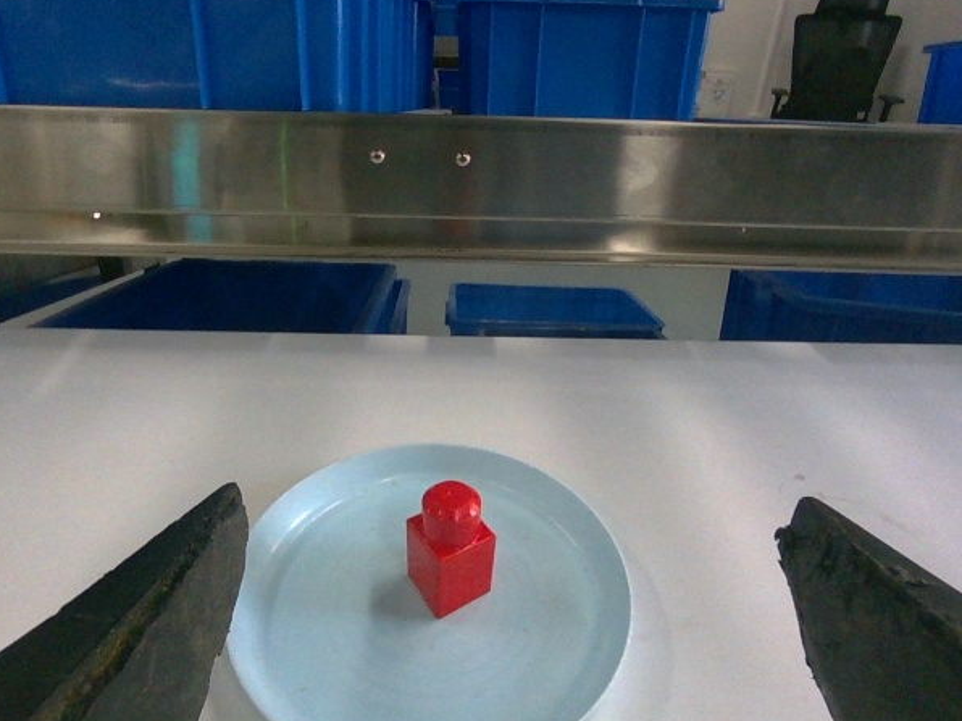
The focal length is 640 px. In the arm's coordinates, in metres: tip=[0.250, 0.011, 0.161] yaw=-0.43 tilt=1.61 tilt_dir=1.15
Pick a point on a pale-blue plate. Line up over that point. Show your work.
Pale-blue plate: pixel (334, 610)
Going straight down, the gripper lands: below the image
Offset right in the image ≈ -0.064 m
Offset up in the image ≈ 0.126 m
Image right, in the arm's axes = (cos(yaw), sin(yaw)) = (cos(-0.43), sin(-0.43)) = (0.909, -0.417)
Image up, in the arm's axes = (-sin(yaw), cos(yaw)) = (0.417, 0.909)
Move = offset right × image right + offset up × image up = -0.064 × (0.909, -0.417) + 0.126 × (0.417, 0.909) = (-0.006, 0.141) m
New position = tip + move = (0.250, 0.011) + (-0.006, 0.141) = (0.244, 0.152) m
Distance to move = √((-0.006)² + 0.141²) = 0.141 m
Lined up before moving (within 0.02 m)? 0.141 ≥ 0.02, so no
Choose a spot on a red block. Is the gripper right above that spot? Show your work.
Red block: pixel (449, 549)
Going straight down, the gripper lands: below the image
Offset right in the image ≈ -0.012 m
Offset up in the image ≈ 0.131 m
Image right, in the arm's axes = (cos(yaw), sin(yaw)) = (cos(-0.43), sin(-0.43)) = (0.909, -0.417)
Image up, in the arm's axes = (-sin(yaw), cos(yaw)) = (0.417, 0.909)
Move = offset right × image right + offset up × image up = -0.012 × (0.909, -0.417) + 0.131 × (0.417, 0.909) = (0.044, 0.124) m
New position = tip + move = (0.250, 0.011) + (0.044, 0.124) = (0.294, 0.135) m
Distance to move = √(0.044² + 0.124²) = 0.132 m
Lined up (within 0.02 m)? 0.132 ≥ 0.02, so no
